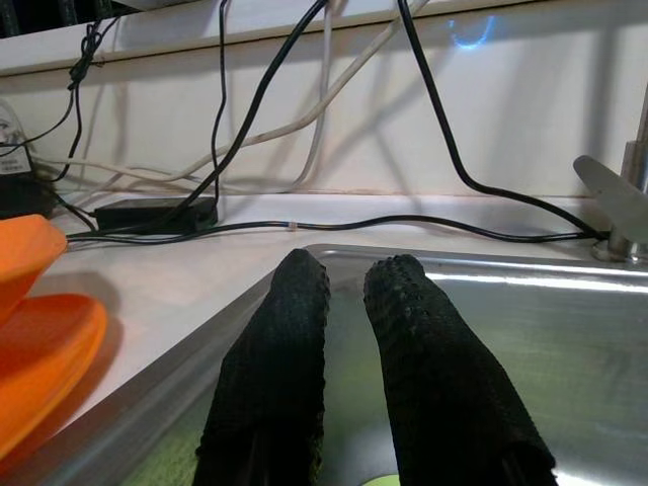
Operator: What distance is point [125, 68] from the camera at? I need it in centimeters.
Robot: Close to 49.8 centimeters.
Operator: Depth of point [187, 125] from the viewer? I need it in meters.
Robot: 0.480 meters, roughly.
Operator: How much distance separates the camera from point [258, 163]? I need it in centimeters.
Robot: Depth: 46.6 centimeters.
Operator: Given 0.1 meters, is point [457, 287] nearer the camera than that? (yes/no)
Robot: No
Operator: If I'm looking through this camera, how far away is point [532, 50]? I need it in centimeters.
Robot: 34.4 centimeters, roughly.
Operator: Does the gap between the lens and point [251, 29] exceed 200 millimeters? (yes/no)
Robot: Yes
